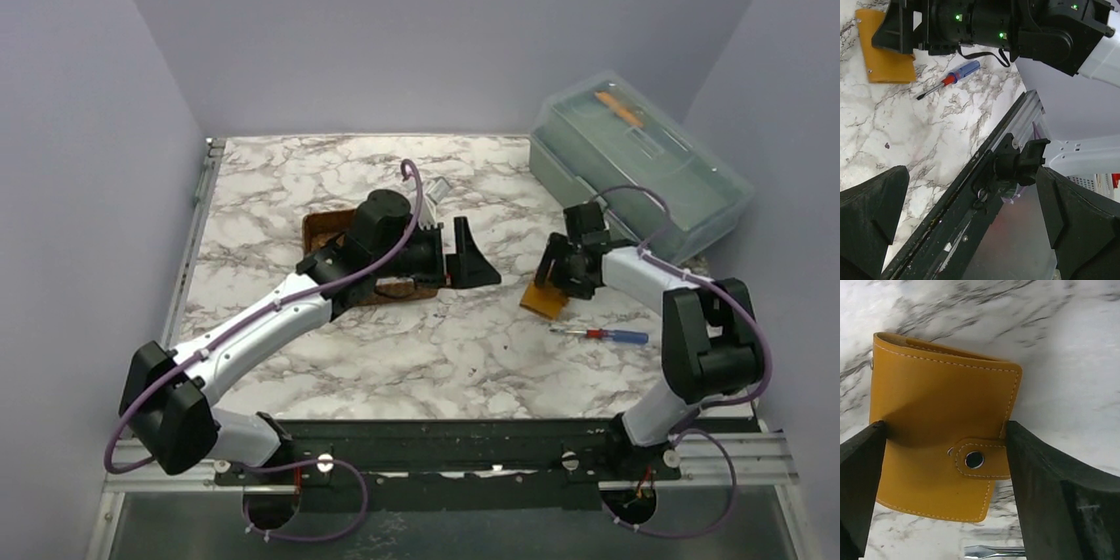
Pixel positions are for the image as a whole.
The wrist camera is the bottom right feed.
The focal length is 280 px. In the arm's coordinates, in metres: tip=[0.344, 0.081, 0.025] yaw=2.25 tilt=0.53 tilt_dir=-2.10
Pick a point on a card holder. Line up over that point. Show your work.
Card holder: at (942, 396)
Where the gripper would land: (947, 428)
Gap right in the picture ≈ 0.001 m
Gap up in the picture ≈ 0.021 m
Picture right, in the arm's axes = (cos(yaw), sin(yaw)) = (cos(2.25), sin(2.25)) = (-0.628, 0.778)
Picture up, in the arm's axes = (-sin(yaw), cos(yaw)) = (-0.778, -0.628)
Move = gap right * picture right + gap up * picture up = 0.001 * (-0.628, 0.778) + 0.021 * (-0.778, -0.628) = (-0.017, -0.012) m
Target = tip + move = (0.344, 0.081) + (-0.017, -0.012) = (0.327, 0.069) m
Distance to move = sqrt((-0.017)^2 + (-0.012)^2) = 0.021 m
Lined up already (within 0.02 m)? 0.021 >= 0.02, so no
